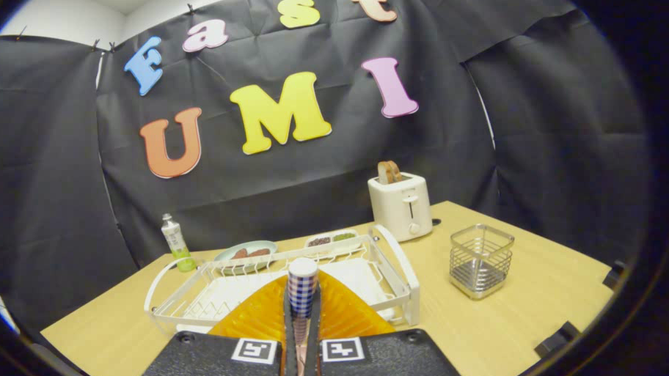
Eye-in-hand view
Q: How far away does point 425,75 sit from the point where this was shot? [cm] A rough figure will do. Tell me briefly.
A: From where the picture was taken, point 425,75 is about 86 centimeters away.
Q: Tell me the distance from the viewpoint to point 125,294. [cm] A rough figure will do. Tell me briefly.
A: Along the camera's viewing axis, point 125,294 is 41 centimeters out.
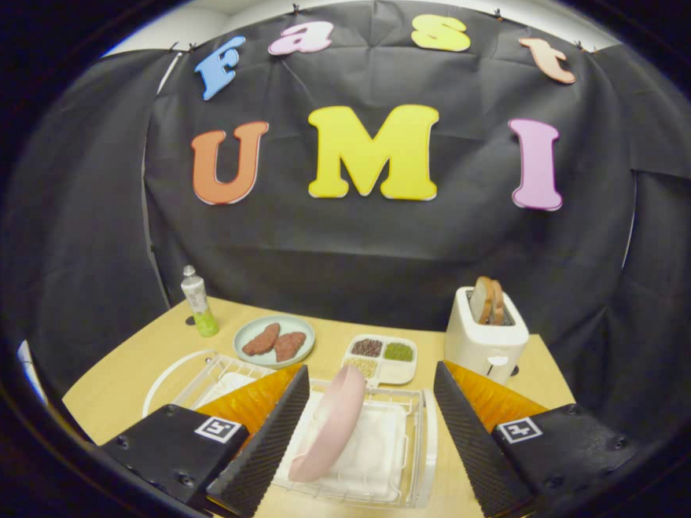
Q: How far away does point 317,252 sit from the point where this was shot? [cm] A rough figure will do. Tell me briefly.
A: From where the picture was taken, point 317,252 is about 74 centimeters away.
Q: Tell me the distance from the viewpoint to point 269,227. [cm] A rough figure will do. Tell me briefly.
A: Along the camera's viewing axis, point 269,227 is 74 centimeters out.
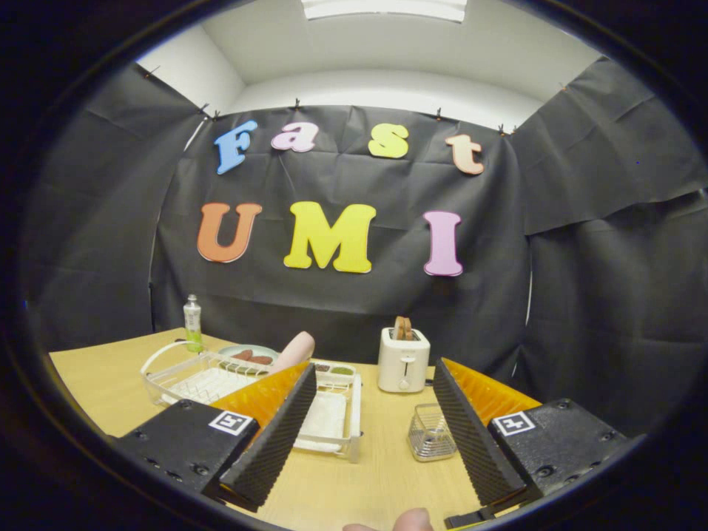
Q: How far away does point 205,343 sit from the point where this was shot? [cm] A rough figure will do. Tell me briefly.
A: From where the picture was taken, point 205,343 is about 74 centimeters away.
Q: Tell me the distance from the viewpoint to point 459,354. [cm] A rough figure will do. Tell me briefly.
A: Along the camera's viewing axis, point 459,354 is 86 centimeters out.
